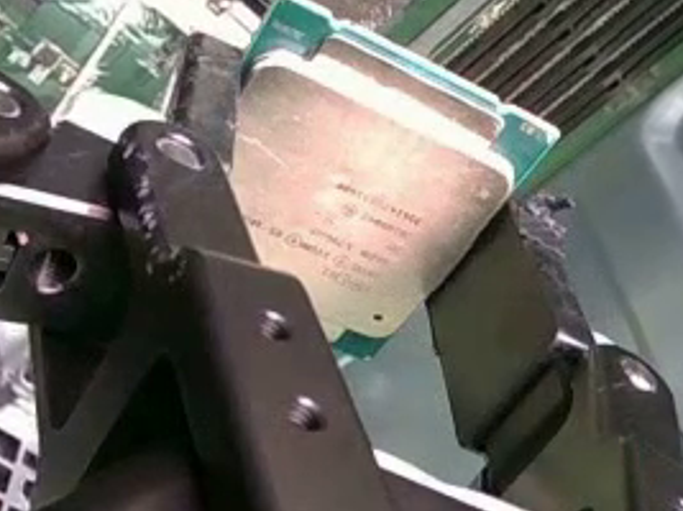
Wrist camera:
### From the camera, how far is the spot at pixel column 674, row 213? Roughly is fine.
The spot at pixel column 674, row 213 sits about 245mm away.

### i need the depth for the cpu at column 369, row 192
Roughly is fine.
Roughly 147mm from the viewpoint.

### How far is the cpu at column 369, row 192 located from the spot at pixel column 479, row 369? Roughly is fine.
Just about 30mm.

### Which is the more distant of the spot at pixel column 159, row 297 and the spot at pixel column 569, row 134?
It would be the spot at pixel column 569, row 134.

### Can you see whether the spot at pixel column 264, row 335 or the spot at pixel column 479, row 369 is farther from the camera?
The more distant is the spot at pixel column 479, row 369.

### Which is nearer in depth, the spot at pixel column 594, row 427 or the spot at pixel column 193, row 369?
The spot at pixel column 193, row 369 is closer.

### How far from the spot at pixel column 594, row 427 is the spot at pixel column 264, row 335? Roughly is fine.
Somewhere around 45mm.

